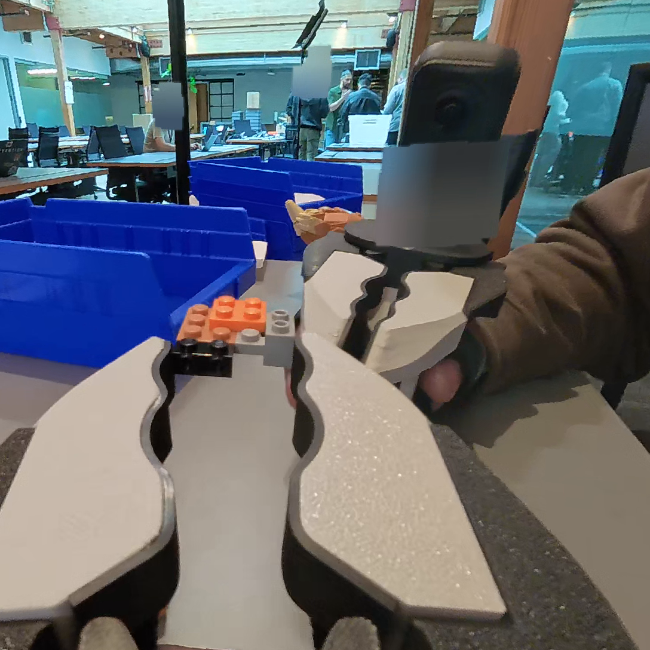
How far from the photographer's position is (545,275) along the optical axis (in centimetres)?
38.3

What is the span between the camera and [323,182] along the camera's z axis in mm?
1039

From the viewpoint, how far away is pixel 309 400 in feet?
0.326

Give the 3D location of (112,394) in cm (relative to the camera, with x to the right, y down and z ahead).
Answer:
(-4.5, 1.5, 9.4)

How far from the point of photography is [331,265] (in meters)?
0.228

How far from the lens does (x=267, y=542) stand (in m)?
0.223

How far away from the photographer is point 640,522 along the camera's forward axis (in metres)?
0.273

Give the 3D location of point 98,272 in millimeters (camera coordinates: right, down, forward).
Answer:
(-163, -37, 324)

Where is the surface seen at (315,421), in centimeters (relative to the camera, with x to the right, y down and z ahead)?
(-0.3, 2.0, 9.5)

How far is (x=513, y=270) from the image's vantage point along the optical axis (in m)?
0.388

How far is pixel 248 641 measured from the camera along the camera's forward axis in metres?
0.175

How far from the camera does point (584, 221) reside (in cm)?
41.4
